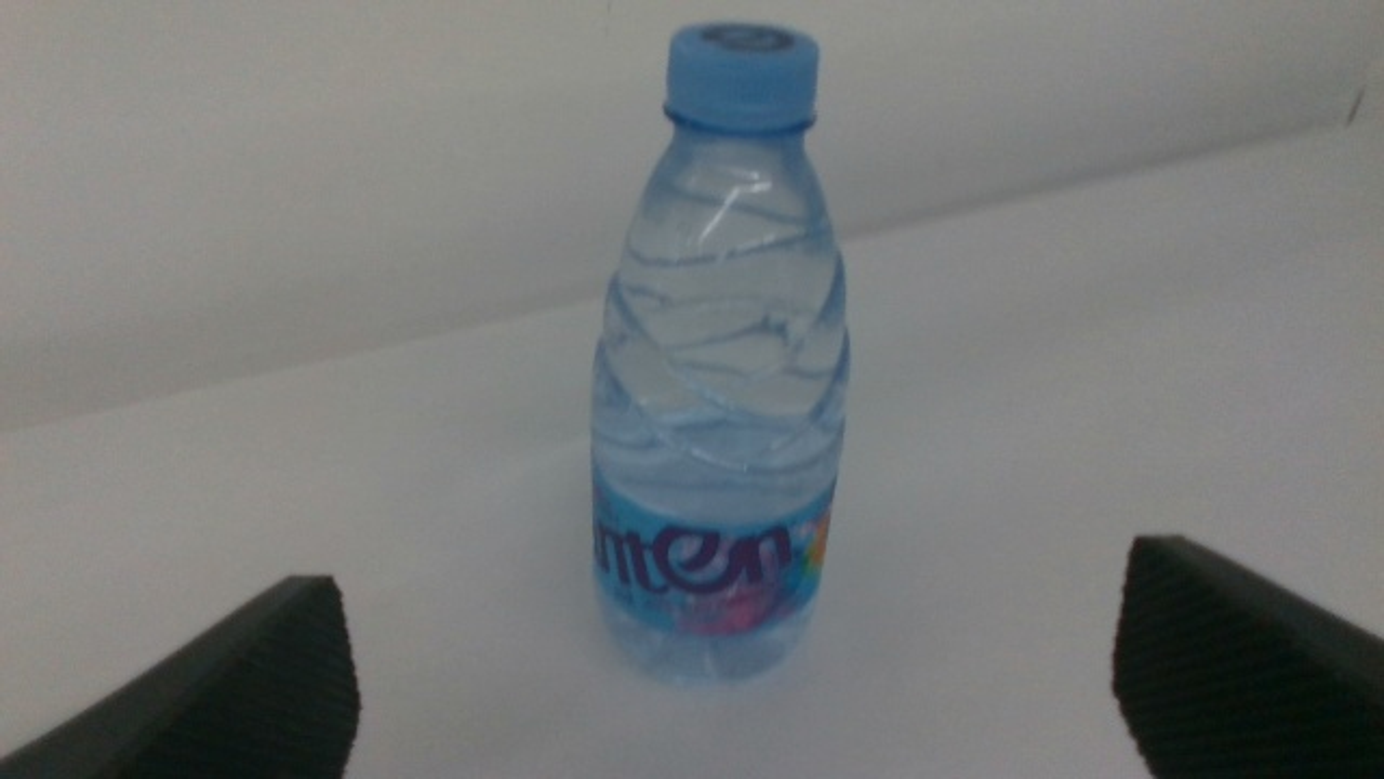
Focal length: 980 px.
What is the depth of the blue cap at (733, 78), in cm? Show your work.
True span ≈ 3.0 cm
Edges: (666, 73), (815, 84)
Span in the image = √((815 - 666)² + (84 - 73)²) = 149 px
Distance = focal length × true span / span in the image = 980 × 3.0 / 149 = 19.7 cm
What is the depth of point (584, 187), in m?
0.468
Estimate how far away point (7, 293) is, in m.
0.359
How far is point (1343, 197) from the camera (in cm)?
54.3
